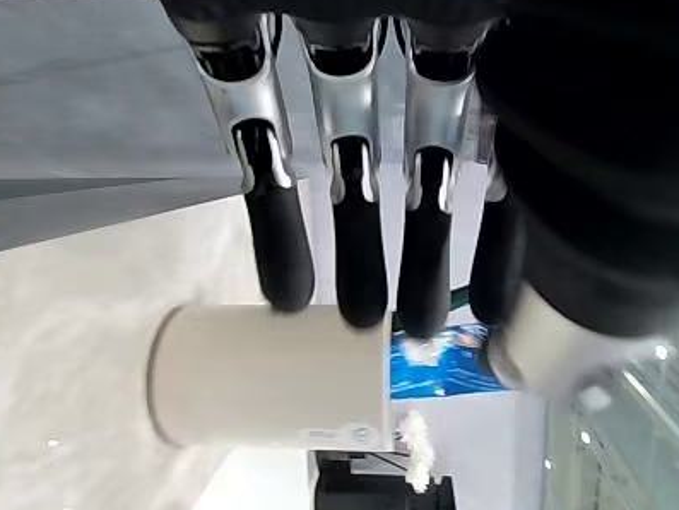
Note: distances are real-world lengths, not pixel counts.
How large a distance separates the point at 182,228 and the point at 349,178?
20.5cm

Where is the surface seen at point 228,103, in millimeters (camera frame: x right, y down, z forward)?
(-24, -33, 121)

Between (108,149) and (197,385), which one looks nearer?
(197,385)

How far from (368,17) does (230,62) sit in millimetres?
42

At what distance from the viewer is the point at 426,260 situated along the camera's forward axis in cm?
14.2

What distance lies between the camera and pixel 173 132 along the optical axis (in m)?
0.65

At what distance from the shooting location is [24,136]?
2.183ft

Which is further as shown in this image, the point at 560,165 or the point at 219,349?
the point at 219,349

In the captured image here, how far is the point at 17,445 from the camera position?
7.83 inches

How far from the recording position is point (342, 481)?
67.3 centimetres

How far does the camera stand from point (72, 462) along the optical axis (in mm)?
227

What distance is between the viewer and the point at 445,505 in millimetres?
677

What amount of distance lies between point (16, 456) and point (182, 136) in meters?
0.50

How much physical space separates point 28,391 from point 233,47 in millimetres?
160

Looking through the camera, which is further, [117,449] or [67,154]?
[67,154]

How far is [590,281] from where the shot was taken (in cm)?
8.0

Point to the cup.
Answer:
[274, 372]

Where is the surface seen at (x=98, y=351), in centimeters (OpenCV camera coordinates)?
(-10.2, 4.1, 24.6)
